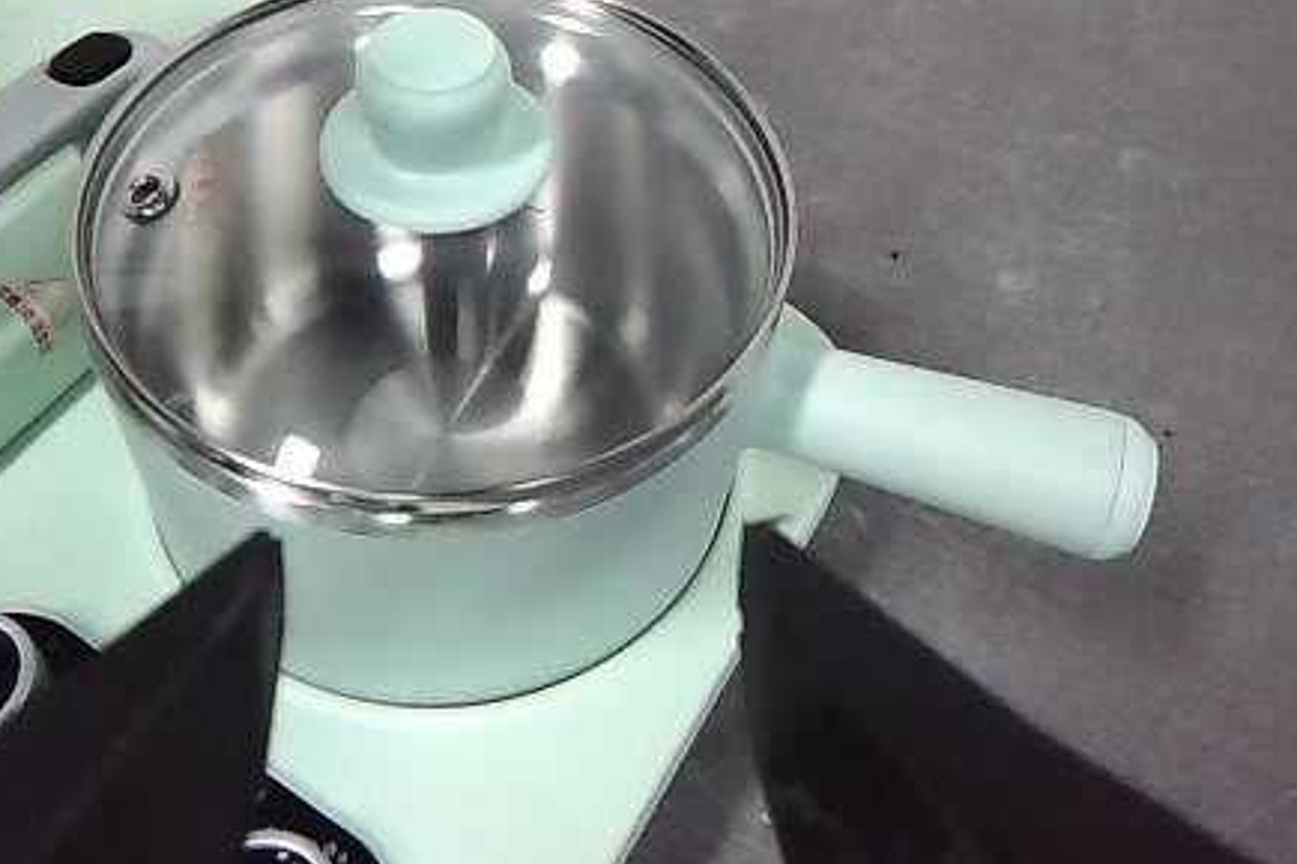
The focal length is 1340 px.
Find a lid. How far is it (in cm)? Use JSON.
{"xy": [434, 237], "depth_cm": 28.8}
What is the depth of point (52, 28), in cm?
42.2
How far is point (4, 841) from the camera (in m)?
0.074
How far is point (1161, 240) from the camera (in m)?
0.493
